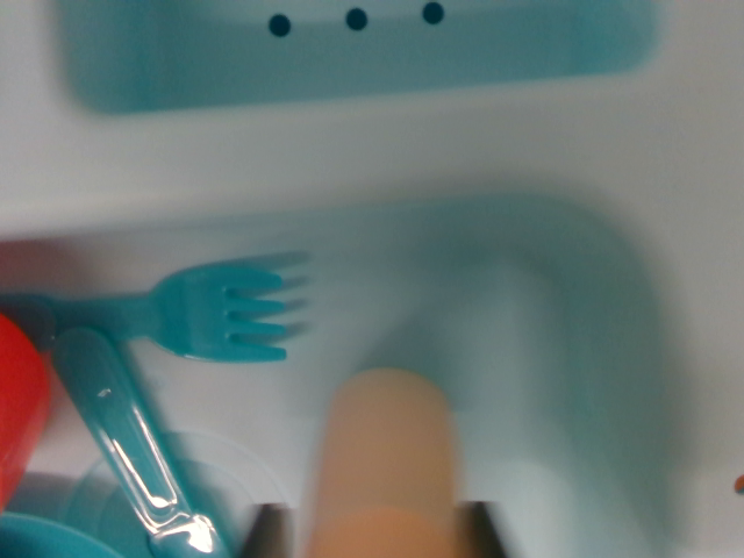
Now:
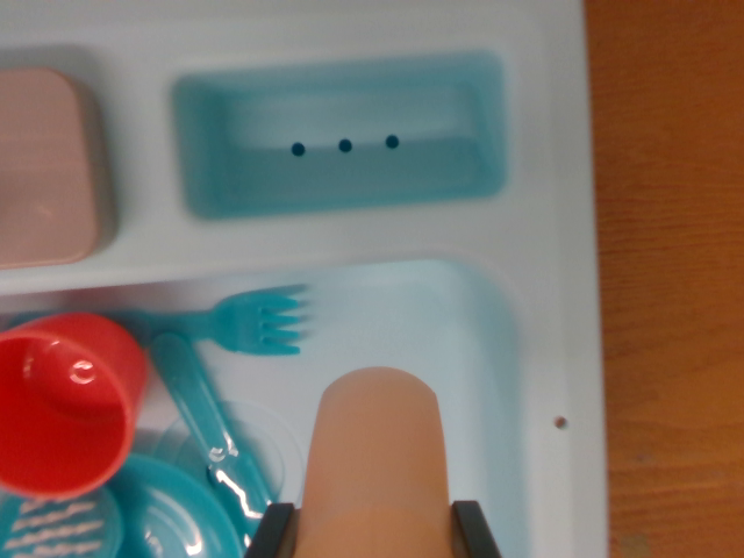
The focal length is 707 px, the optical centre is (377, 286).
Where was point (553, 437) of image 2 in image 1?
[730, 512]
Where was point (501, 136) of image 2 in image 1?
out of view
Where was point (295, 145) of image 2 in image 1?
[275, 19]
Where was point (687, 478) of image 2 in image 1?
out of view
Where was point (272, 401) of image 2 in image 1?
[244, 431]
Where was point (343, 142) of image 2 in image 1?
[353, 14]
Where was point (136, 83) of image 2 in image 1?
out of view
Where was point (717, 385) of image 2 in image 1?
out of view
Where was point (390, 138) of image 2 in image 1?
[429, 9]
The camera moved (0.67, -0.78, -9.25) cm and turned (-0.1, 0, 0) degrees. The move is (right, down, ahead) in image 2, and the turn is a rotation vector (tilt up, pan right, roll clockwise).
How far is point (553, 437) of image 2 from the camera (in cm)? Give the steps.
Match in image 1: (730, 512)
Lens distortion: small
Without the rotation = (730, 512) rotated by (0.1, 0, 0) degrees = (730, 511)
Shift in x = 730 - 553 = 177 px
Pixels from centre = 730 - 377 = 353 px
Depth = (focal length * move right - pixels from centre * move ahead) / shift = (707 * 0.67 - 353 * (-9.25)) / 177 = (473.69 - (-3265.25)) / 177 = 3738.94 / 177 = 21.1 cm
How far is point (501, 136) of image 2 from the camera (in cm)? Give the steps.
Match in image 1: out of view, so can't triangulate
Depth: about 20.6 cm
